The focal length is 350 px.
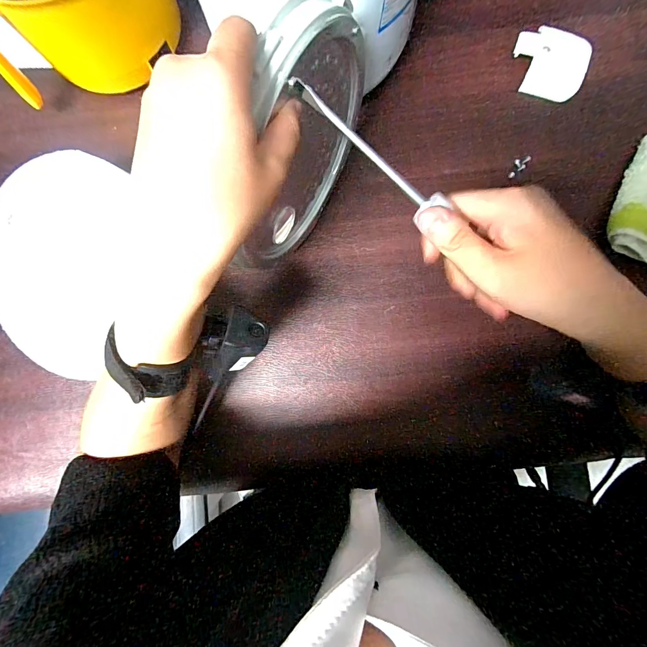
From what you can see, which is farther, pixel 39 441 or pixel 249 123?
pixel 39 441

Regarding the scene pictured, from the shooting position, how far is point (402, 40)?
1.139 feet

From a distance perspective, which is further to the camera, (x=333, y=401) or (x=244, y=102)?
(x=333, y=401)

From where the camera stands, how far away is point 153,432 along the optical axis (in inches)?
10.43

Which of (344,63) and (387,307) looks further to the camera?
(387,307)

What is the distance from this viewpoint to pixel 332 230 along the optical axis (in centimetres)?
38.2

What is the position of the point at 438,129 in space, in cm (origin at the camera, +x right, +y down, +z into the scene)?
(12.9, -21.7, 39.1)

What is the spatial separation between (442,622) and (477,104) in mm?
463

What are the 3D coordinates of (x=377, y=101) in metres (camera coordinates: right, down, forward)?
(0.060, -0.246, 0.386)

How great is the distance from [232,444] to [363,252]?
250 millimetres

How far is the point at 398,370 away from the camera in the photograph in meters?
0.370

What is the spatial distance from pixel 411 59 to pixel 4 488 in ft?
2.124

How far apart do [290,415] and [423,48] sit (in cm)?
44.1

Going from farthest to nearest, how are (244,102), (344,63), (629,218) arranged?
(629,218) → (344,63) → (244,102)

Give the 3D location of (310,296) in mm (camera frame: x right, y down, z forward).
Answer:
(-14, -29, 377)

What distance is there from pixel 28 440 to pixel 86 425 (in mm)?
187

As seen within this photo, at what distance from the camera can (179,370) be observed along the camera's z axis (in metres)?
0.227

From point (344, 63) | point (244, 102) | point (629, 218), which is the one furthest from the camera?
point (629, 218)

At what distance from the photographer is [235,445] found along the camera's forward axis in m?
0.370

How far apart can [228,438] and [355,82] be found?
0.354 metres

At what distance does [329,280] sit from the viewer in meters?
0.378

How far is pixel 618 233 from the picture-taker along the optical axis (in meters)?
0.354

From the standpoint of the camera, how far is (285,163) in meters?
0.187
